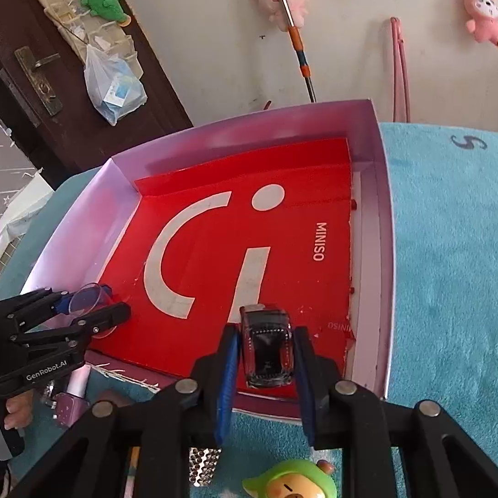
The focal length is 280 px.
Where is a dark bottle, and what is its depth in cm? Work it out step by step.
Position in the image: (266, 347)
Edge pixels: (264, 305), (270, 388)
Size in the image = sqrt((270 - 264)^2 + (388 - 305)^2) = 83 px
Real size: about 3.8 cm
Depth = focal length * real size / size in the image = 280 * 3.8 / 83 = 12.8 cm
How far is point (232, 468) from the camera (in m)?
0.135
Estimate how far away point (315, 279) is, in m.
0.189
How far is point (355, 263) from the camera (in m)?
0.185
